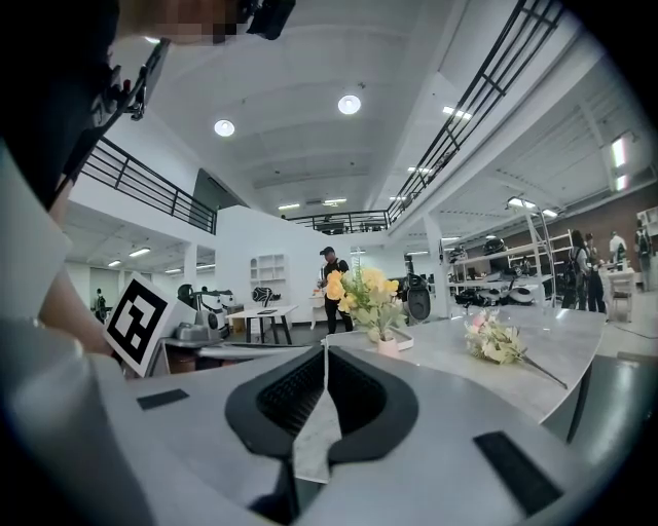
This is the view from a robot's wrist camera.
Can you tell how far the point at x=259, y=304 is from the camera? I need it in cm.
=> 339.6 cm
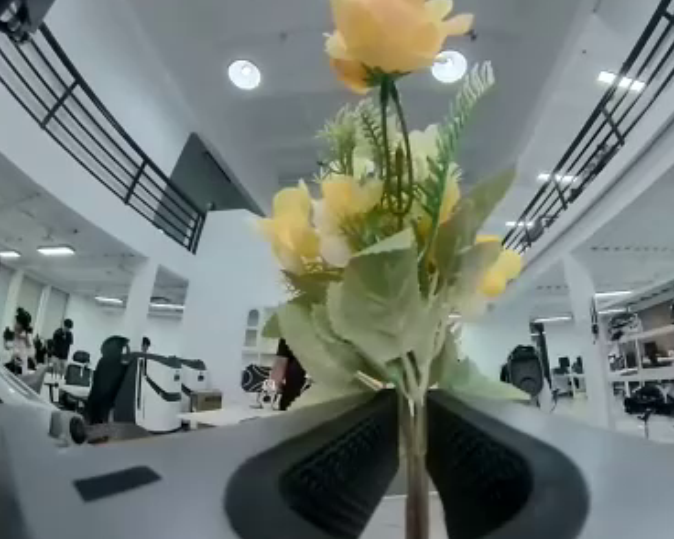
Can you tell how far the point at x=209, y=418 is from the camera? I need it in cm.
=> 153.2 cm
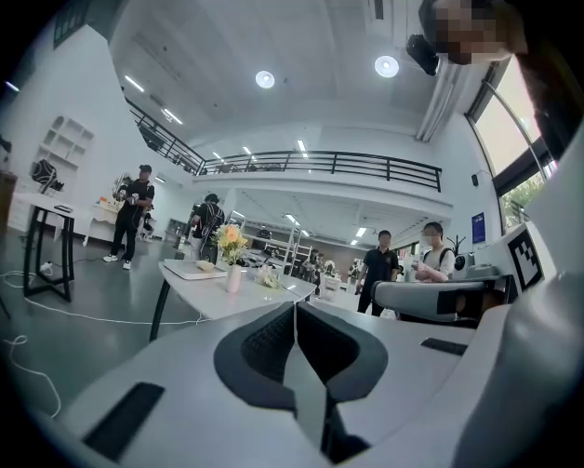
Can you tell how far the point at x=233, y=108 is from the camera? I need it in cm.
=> 419.4 cm
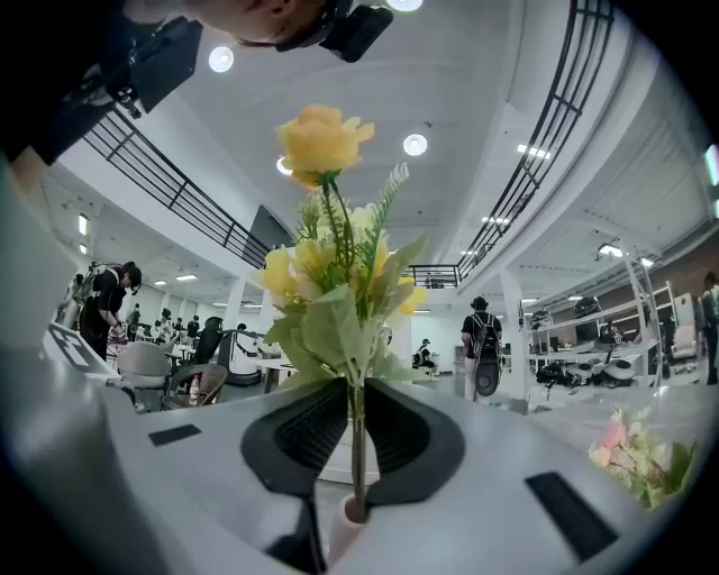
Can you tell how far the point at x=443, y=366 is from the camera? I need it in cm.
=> 528.4 cm
